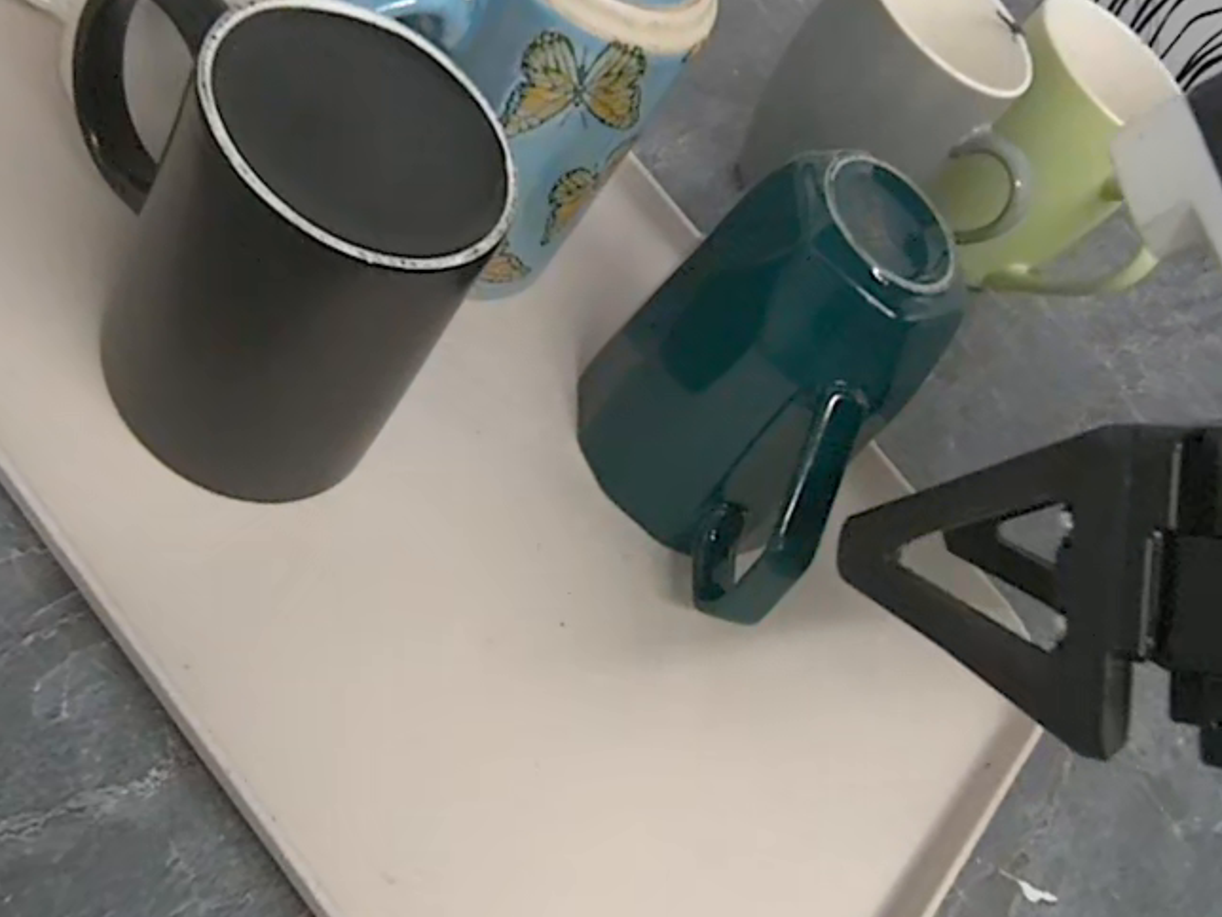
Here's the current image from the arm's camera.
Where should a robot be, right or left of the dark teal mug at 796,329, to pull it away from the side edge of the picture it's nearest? Left.
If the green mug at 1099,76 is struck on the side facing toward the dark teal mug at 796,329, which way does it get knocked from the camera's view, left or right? Right.
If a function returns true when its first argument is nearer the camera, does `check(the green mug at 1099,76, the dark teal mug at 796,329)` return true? No.
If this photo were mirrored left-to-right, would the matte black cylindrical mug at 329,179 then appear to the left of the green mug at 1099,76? No.
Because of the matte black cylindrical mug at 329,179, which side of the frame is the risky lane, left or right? Left.
